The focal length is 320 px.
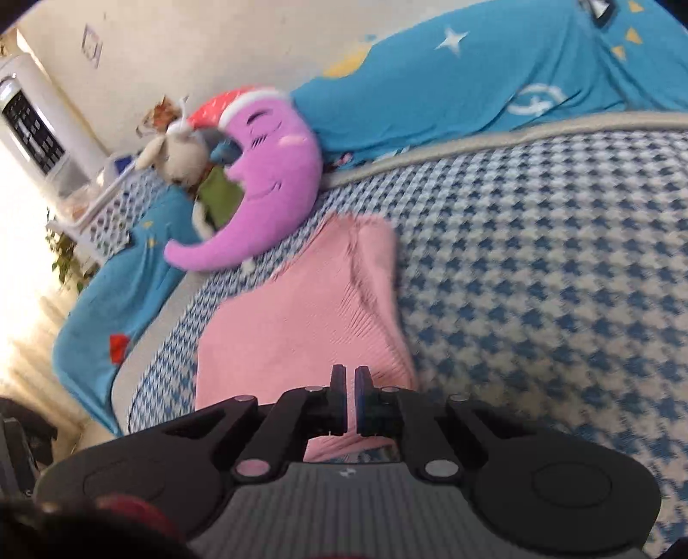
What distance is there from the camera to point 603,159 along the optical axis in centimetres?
20.0

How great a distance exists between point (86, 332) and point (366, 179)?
1.719 ft

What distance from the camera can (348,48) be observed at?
0.427m

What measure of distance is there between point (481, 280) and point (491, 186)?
0.117 m

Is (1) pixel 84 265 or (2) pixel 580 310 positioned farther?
(1) pixel 84 265

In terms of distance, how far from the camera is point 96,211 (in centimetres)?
47.3

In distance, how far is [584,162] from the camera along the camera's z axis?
0.215m

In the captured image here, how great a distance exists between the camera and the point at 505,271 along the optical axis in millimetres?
208

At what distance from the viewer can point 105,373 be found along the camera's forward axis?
0.423m

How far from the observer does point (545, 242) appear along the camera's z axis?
199 millimetres

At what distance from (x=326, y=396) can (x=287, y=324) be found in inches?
6.77

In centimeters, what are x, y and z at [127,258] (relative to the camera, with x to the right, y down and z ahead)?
(-38.9, -6.9, 46.2)

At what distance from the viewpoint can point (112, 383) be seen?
431mm

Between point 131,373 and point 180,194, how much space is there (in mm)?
346

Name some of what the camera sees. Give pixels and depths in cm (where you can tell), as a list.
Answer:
- houndstooth cover (537, 280): 18.7 cm
- moon plush (262, 184): 41.4 cm
- pink garment (300, 313): 26.2 cm
- white appliance (38, 128)
- quilt (473, 86): 30.4 cm

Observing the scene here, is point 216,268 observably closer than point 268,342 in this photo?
No

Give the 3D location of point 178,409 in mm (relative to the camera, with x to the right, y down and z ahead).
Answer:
(-195, 129, 312)

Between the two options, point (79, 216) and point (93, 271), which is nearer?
point (79, 216)
